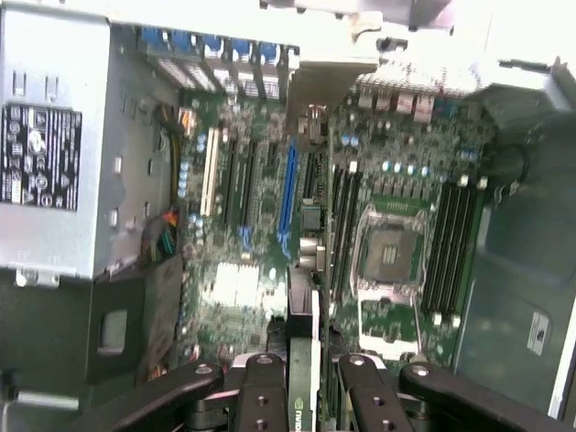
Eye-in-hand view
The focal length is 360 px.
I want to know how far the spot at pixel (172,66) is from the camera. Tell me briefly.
The spot at pixel (172,66) has a depth from the camera of 28.5cm.
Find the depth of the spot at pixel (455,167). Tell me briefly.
From the viewpoint of this photo, the spot at pixel (455,167) is 37.7cm away.
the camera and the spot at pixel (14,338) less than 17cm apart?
No.
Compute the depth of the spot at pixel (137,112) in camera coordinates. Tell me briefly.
The spot at pixel (137,112) lies at roughly 27.8cm from the camera.
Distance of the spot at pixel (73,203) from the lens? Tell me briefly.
Along the camera's viewing axis, the spot at pixel (73,203) is 23.2cm out.
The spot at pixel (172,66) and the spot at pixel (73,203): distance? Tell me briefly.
The distance of the spot at pixel (172,66) from the spot at pixel (73,203) is about 13.2cm.
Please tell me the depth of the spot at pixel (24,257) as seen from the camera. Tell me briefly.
The spot at pixel (24,257) has a depth from the camera of 23.4cm.
